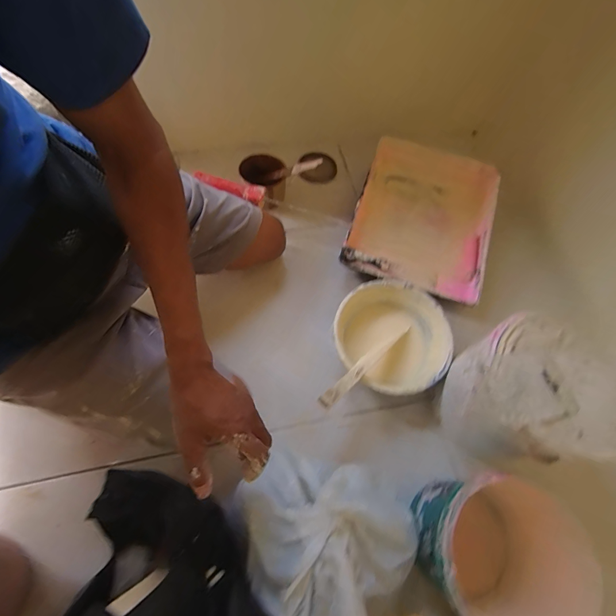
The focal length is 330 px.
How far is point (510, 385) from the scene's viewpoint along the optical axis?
0.376 metres

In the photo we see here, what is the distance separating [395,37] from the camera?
2.772 ft

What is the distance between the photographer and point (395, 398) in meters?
0.581

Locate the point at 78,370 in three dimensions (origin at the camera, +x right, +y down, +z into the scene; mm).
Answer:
(-262, 72, 373)

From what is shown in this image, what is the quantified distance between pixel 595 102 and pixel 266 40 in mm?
689

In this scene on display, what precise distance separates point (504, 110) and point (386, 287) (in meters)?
0.622

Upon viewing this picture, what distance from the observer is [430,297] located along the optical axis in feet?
1.976

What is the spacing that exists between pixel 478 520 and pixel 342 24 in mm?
880

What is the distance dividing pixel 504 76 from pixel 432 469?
83.3cm

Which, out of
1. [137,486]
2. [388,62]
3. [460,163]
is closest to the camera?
[137,486]

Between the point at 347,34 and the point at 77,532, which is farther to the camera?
the point at 347,34

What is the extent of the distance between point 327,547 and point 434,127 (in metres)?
1.154

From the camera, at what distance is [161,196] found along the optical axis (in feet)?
0.992

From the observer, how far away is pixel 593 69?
0.598 meters

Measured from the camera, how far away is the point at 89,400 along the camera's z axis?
1.228ft

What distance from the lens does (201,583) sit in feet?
1.168

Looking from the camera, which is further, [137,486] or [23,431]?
[23,431]

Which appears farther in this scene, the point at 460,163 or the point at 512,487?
the point at 460,163

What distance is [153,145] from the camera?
0.955ft

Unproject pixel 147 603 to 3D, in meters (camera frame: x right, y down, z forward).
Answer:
(-0.158, 0.290, 0.322)

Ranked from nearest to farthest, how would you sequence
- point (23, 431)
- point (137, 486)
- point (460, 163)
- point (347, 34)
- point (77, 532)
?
point (137, 486) → point (77, 532) → point (23, 431) → point (347, 34) → point (460, 163)

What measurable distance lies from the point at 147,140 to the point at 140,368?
9.93 inches

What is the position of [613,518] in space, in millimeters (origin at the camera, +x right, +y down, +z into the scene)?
(532, 366, 569)
